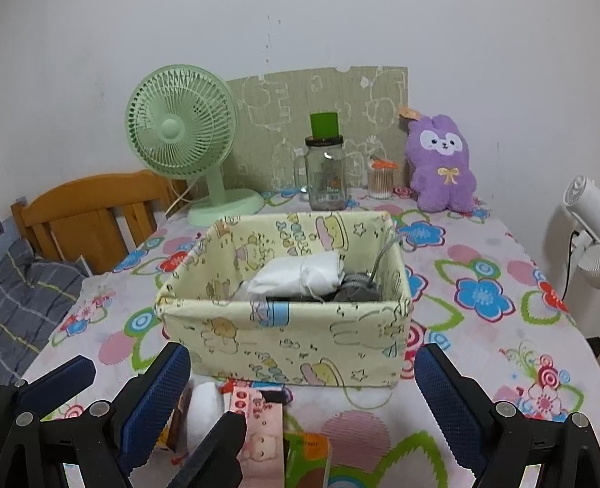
distance from camera to the spot at (x=444, y=278): 0.350m.
the spot at (x=414, y=118) camera depth: 0.560m.
camera range to the spot at (x=273, y=341): 0.212m.
depth to the spot at (x=531, y=329): 0.248m.
viewer distance to the spot at (x=478, y=135): 0.571m.
distance from camera to the spot at (x=435, y=36): 0.482m.
true distance the spot at (x=531, y=329) to the spot at (x=478, y=135): 0.499m.
the spot at (x=302, y=133) distance from viewpoint: 0.645m.
